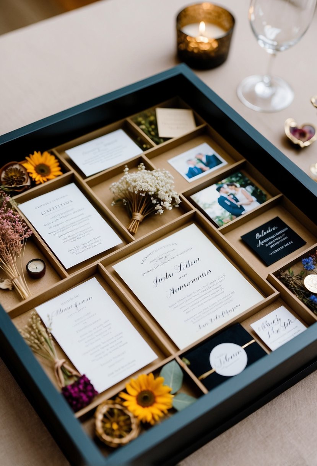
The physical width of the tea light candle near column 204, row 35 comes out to 0.080 m.
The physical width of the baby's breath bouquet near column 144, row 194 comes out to 0.078 m.
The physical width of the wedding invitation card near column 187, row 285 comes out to 0.120 m.
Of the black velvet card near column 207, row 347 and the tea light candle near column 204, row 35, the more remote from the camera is the tea light candle.
